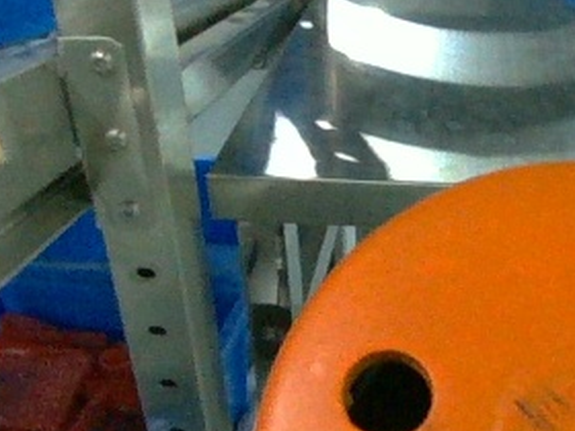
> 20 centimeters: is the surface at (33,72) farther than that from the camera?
yes
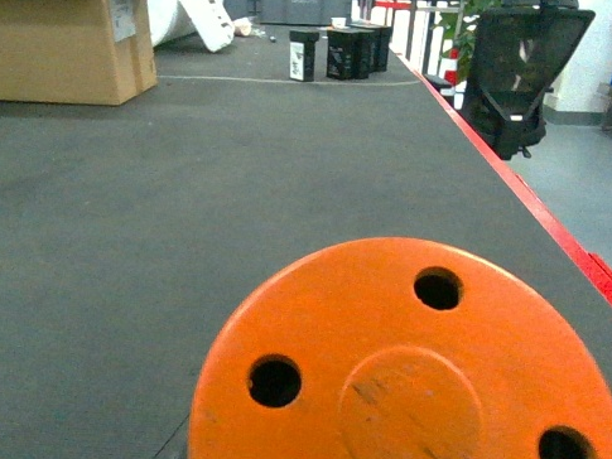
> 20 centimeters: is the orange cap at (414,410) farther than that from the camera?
no
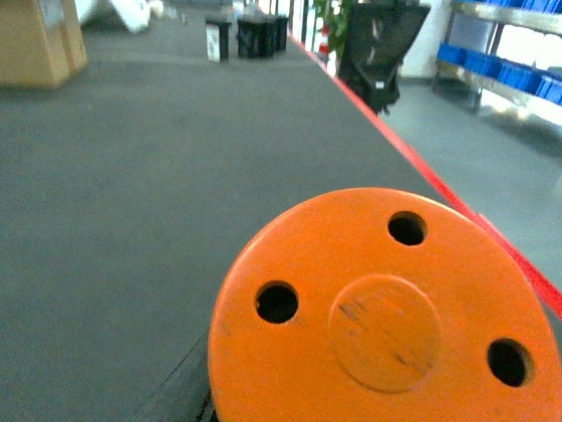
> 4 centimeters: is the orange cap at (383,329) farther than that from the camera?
yes
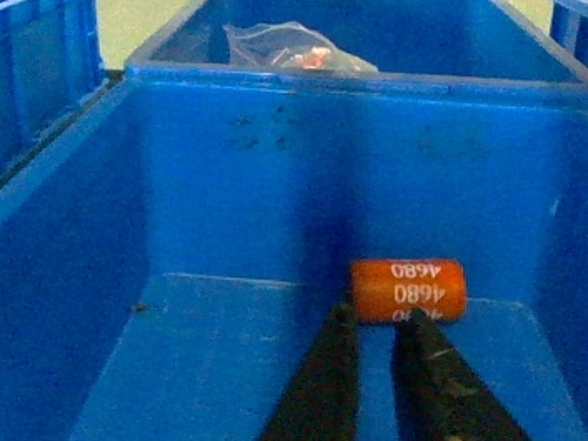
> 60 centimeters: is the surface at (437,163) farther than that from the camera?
no
